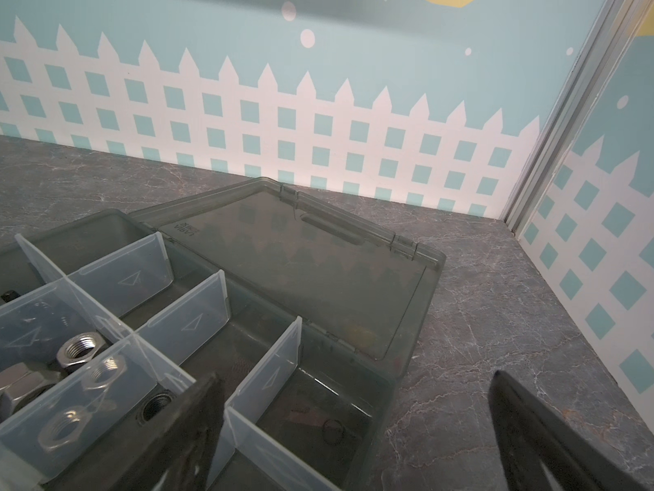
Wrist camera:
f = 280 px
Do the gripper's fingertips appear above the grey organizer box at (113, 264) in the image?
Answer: no
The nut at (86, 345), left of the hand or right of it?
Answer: left
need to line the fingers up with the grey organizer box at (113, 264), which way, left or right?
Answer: left
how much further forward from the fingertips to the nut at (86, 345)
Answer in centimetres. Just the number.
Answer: 8.2
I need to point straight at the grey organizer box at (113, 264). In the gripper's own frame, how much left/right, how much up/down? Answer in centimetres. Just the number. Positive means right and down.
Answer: (-18.4, 2.2)
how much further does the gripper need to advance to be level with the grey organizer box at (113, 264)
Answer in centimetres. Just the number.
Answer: 11.2
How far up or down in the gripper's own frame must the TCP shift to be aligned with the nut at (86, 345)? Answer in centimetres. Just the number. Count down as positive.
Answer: 6.7
